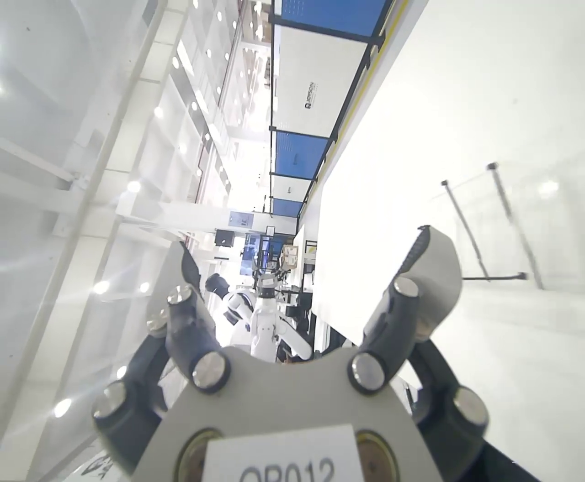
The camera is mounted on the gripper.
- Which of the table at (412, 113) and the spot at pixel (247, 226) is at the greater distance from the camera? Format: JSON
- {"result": "spot at pixel (247, 226)"}
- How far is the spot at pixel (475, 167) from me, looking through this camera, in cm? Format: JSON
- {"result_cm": 21.6}
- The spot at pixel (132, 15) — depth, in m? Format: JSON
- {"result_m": 4.941}
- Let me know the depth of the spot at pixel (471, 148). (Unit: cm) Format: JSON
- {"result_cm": 22.4}
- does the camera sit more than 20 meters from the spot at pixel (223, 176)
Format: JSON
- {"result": false}
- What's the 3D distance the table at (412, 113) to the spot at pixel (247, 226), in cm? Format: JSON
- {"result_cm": 572.8}
